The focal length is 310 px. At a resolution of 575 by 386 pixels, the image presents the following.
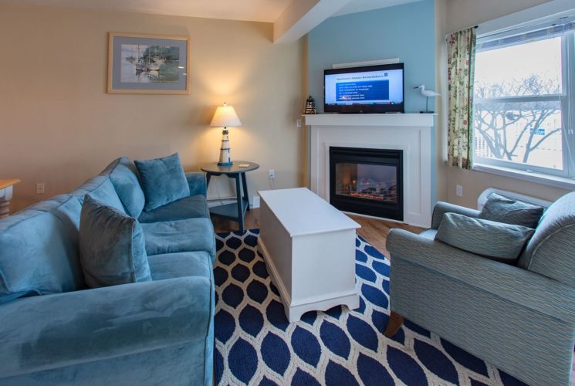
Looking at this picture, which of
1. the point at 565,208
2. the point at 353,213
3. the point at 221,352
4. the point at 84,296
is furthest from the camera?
the point at 353,213

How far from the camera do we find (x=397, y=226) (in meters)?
3.47

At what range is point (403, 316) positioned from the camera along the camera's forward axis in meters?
1.63

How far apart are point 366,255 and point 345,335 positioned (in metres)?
1.08

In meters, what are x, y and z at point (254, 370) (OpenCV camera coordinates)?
(-0.16, 0.86, 1.51)

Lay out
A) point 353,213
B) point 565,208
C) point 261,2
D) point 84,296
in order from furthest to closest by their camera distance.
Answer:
point 353,213, point 261,2, point 565,208, point 84,296

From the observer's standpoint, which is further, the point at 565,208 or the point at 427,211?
the point at 427,211

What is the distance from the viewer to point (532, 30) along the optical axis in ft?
8.38

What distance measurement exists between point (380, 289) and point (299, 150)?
2.44 meters

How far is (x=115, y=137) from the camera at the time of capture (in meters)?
3.62

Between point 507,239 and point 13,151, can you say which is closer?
point 507,239

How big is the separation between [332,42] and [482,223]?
120 inches

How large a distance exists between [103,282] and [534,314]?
5.48ft

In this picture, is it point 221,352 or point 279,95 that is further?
point 279,95

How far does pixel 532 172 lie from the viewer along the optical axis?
8.76 feet

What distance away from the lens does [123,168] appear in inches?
102

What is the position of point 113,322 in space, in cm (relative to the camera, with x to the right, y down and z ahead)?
(-55, 41, 98)

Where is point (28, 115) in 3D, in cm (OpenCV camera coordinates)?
(-281, -84, 338)

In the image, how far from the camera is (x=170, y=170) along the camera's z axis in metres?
2.95

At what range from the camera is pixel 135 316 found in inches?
39.4

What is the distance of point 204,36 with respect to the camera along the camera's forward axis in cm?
370

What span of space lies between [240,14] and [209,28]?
41 cm

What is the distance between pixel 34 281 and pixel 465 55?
365 cm
